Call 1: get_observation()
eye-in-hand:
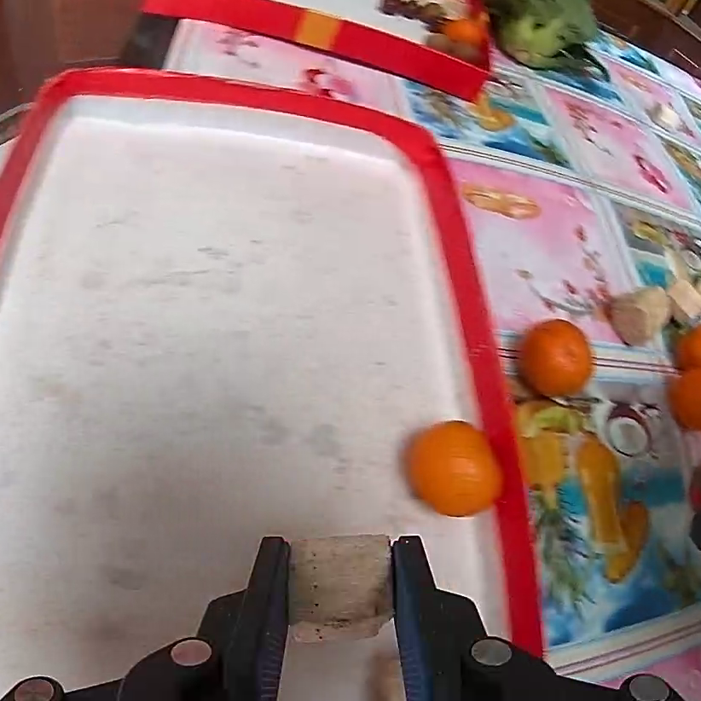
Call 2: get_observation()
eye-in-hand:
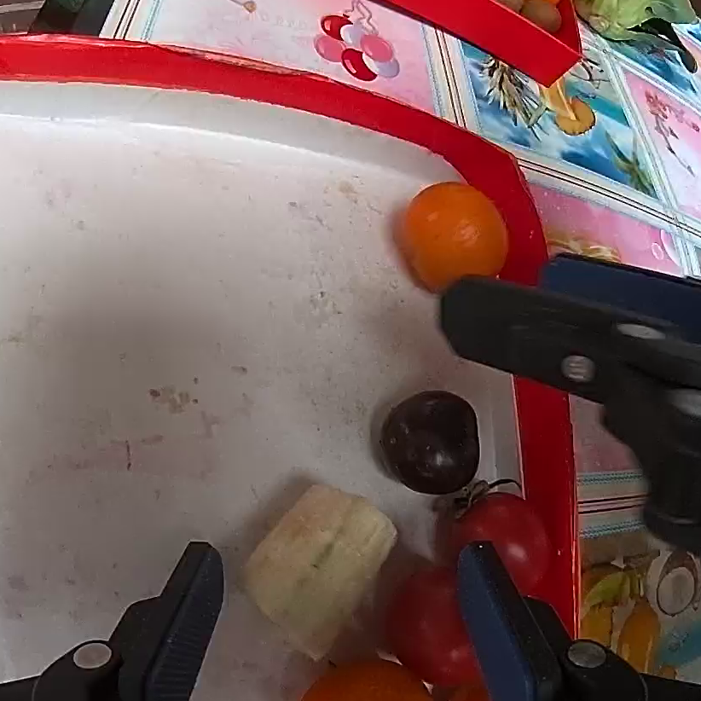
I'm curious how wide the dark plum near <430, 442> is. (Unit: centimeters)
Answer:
2.8cm.
